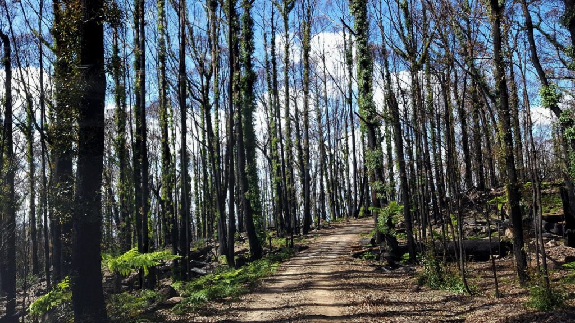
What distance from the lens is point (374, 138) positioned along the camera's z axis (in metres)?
14.3

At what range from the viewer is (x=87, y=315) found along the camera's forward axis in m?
6.88

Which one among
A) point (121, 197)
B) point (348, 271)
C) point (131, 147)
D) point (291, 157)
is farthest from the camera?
point (291, 157)

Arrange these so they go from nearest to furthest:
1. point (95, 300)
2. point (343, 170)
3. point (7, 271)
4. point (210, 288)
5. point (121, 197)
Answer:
point (95, 300) < point (210, 288) < point (7, 271) < point (121, 197) < point (343, 170)

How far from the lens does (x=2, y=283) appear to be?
52.9ft

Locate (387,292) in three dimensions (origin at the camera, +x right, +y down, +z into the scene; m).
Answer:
(2.48, 3.27, 9.41)

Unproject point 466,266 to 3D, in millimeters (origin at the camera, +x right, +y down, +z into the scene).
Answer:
(5252, 3092, 11094)

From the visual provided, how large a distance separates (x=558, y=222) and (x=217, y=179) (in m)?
14.1

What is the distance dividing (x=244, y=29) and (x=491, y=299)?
1497cm

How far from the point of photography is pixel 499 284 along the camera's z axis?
947cm

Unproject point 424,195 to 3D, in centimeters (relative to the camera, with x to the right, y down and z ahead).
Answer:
(385, 96, 1063)

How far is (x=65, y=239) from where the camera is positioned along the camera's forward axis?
7.43 metres

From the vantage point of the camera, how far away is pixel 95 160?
7391mm

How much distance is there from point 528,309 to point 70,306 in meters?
8.39

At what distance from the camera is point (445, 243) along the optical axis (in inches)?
376

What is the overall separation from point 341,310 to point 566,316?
148 inches

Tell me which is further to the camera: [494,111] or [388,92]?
[494,111]

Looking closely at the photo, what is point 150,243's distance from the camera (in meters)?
21.8

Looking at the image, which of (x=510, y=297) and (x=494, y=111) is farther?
(x=494, y=111)

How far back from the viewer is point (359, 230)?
24.1 meters

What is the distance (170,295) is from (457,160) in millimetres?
8504

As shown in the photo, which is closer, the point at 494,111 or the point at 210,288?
the point at 210,288

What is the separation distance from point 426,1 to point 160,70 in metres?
13.8
